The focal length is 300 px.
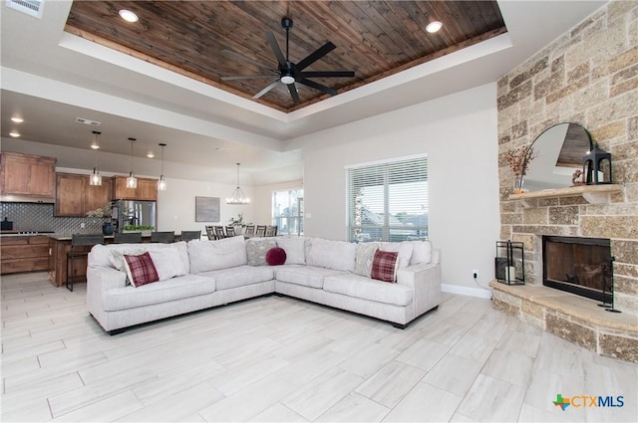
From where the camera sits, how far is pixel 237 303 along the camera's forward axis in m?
4.16

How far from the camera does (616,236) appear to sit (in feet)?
9.28

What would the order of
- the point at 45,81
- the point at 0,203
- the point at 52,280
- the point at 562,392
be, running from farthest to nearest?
1. the point at 0,203
2. the point at 52,280
3. the point at 45,81
4. the point at 562,392

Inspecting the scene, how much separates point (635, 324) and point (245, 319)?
11.7ft

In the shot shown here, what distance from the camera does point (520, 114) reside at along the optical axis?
3914mm

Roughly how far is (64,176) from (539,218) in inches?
378

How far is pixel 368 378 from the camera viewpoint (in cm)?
220

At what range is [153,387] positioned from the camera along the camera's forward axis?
6.85ft

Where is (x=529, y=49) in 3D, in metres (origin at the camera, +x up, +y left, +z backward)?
(1.90, -2.47, -3.54)

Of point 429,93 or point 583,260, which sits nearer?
point 583,260

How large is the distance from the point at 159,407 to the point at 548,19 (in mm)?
4701

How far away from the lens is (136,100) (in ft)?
15.6

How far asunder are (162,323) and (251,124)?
4049 millimetres

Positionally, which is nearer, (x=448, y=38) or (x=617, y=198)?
(x=617, y=198)

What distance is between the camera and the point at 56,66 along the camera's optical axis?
12.2ft

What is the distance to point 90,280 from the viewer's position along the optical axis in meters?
3.48

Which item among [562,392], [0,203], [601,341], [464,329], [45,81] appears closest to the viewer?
[562,392]

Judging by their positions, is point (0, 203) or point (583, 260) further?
point (0, 203)

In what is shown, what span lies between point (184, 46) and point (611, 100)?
15.3 ft

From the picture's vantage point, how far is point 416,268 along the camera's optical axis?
357 cm

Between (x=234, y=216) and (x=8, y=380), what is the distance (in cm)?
962

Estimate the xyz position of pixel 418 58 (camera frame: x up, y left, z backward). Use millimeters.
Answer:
(2111, -1364, -4156)

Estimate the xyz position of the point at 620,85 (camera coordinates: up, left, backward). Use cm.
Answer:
(117, -280, -280)
